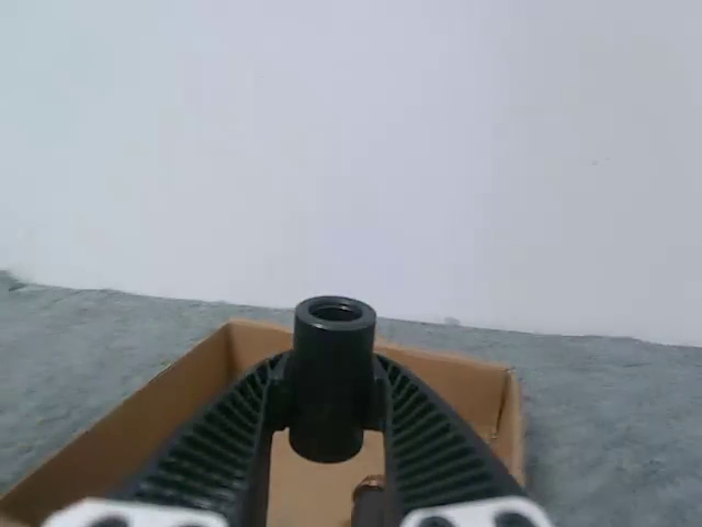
**Question:** which is nearer, the surface at (667,195) or the surface at (54,222)
**Answer:** the surface at (667,195)

**Question:** More than 720 mm between the camera and the surface at (448,157)?
**Answer:** no

**Question:** Find out if the surface at (467,132) is farther than 210 mm from the camera
**Answer:** yes

**Question:** Need depth of the surface at (528,234) from the camera.
**Answer:** 365 mm

**Question:** Give the 3D distance separating the surface at (467,132) and the surface at (667,195).
**Answer:** 143 mm

**Question:** Can you tell how far the surface at (256,284) is from the camera?
**Answer:** 415 mm

**Question:** Quick check: how far is the surface at (528,234) from the surface at (256,284)?
**Answer:** 221 mm

